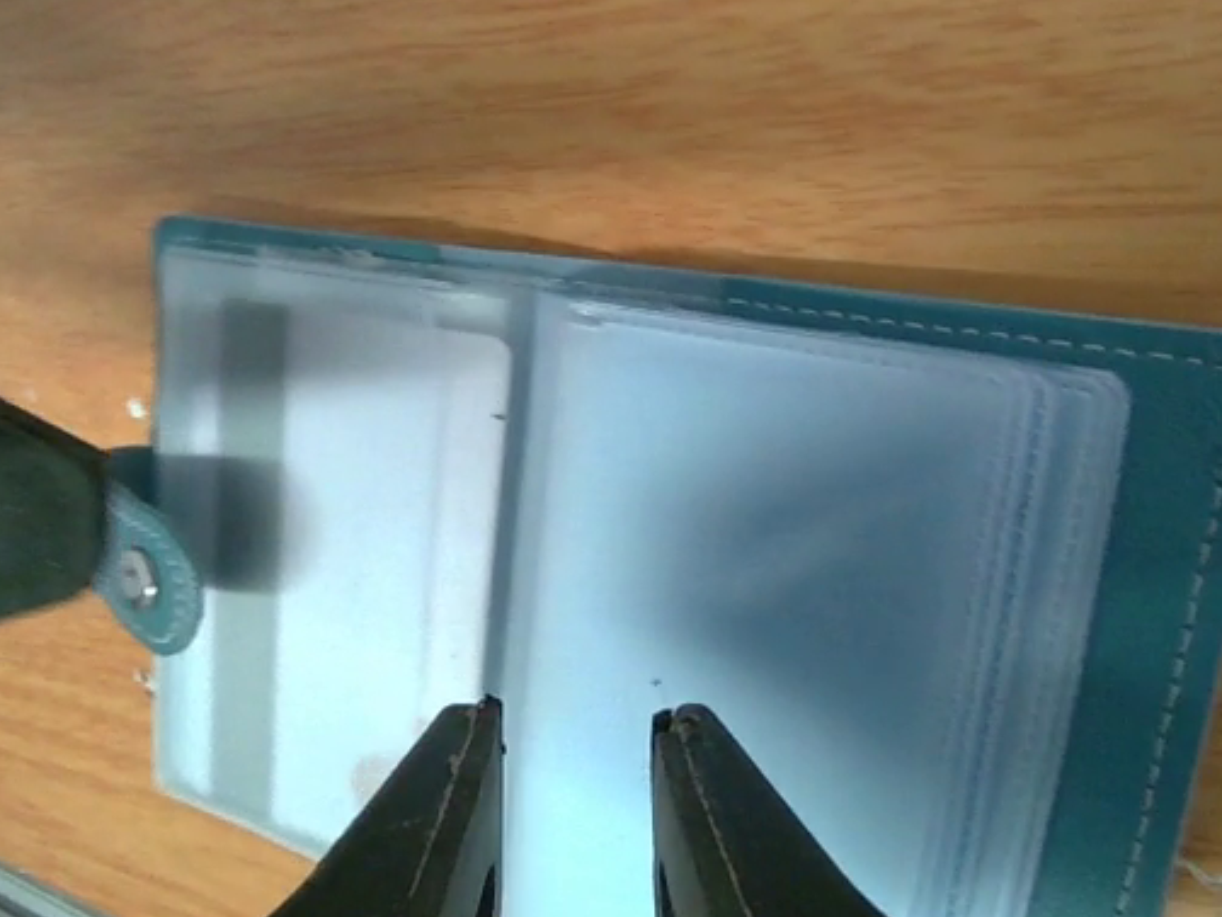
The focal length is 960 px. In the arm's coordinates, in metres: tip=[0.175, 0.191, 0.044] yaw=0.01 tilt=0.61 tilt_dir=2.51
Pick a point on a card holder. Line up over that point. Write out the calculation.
Card holder: pixel (920, 534)
Going straight down, the gripper lands at: (680, 672)
Error right in the picture ≈ 0.028 m
Error up in the picture ≈ 0.021 m
Picture right, in the arm's axes = (cos(yaw), sin(yaw)) = (cos(0.01), sin(0.01)) = (1.000, 0.010)
Picture up, in the arm's axes = (-sin(yaw), cos(yaw)) = (-0.010, 1.000)
Move = error right × picture right + error up × picture up = 0.028 × (1.000, 0.010) + 0.021 × (-0.010, 1.000) = (0.028, 0.021) m
New position = tip + move = (0.175, 0.191) + (0.028, 0.021) = (0.203, 0.212) m
Length of the move = √(0.028² + 0.021²) = 0.035 m
Lined up before moving (within 0.02 m)? 0.035 ≥ 0.02, so no
